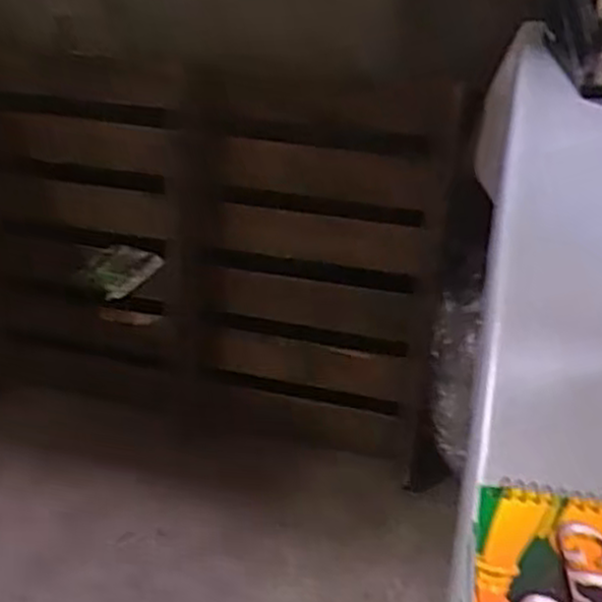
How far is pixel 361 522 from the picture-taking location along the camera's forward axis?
4.695 ft

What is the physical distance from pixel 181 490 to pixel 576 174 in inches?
38.51

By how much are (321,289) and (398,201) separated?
0.216 metres

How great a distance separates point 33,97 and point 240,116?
0.379 m

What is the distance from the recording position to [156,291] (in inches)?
60.86

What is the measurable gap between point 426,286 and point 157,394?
1.870ft

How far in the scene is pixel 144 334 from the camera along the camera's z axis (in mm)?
1575

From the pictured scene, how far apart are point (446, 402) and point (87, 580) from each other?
69.1cm

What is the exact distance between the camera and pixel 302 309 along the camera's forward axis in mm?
1492

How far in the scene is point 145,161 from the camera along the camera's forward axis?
1429 mm

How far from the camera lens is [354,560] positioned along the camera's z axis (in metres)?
1.371

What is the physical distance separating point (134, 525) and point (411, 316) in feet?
2.044

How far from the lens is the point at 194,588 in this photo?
1.333 meters

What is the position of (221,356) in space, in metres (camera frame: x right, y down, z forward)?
(-0.155, 0.108, 1.547)

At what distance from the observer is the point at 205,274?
4.952ft

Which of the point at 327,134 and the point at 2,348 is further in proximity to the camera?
the point at 2,348

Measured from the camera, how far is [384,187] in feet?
4.487

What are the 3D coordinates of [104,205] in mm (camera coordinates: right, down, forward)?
(-366, -177, 1497)

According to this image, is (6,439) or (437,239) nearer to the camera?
(437,239)

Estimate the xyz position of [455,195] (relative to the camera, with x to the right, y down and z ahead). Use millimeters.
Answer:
(253, -172, 1326)

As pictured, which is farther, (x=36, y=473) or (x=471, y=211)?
(x=36, y=473)
